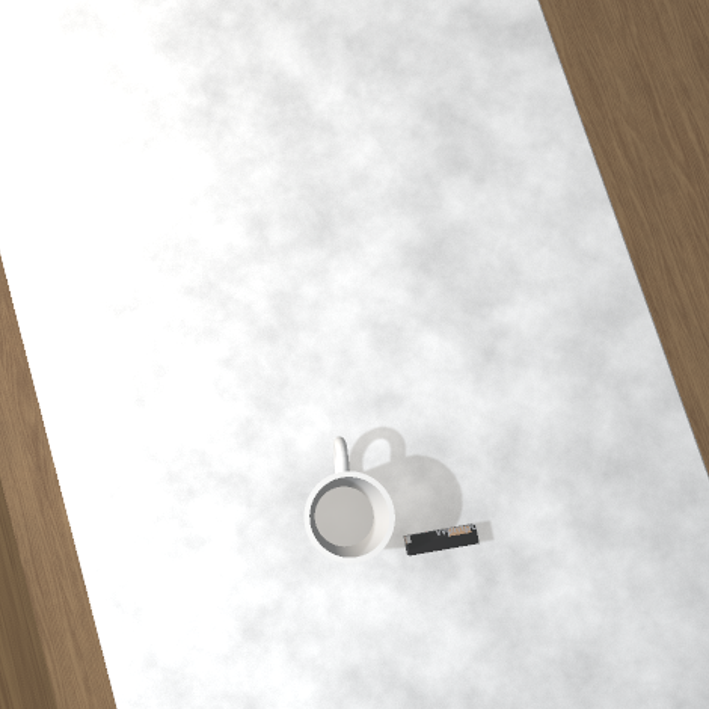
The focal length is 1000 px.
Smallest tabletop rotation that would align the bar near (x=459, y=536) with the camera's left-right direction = 10°
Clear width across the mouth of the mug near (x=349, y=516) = 0.07 metres
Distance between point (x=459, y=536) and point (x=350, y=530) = 0.10 metres
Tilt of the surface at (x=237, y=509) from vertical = 90°
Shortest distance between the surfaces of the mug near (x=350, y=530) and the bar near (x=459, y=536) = 0.02 metres
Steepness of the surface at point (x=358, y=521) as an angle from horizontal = 0°
